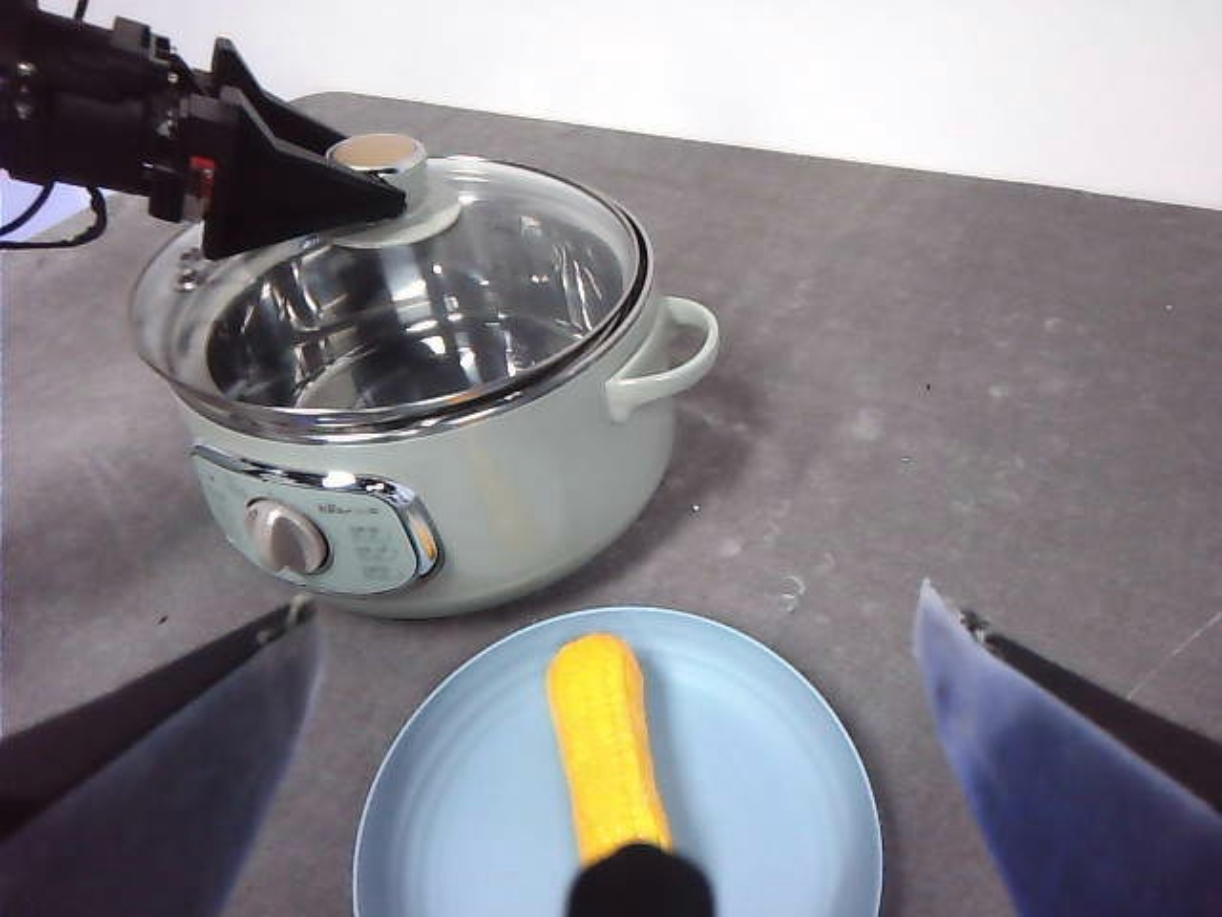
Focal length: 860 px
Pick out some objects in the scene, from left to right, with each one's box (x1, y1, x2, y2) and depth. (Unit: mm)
1. white electric cooking pot: [132, 141, 718, 617], 343 mm
2. blue plate: [353, 608, 882, 917], 359 mm
3. yellow corn cob: [548, 634, 672, 865], 353 mm

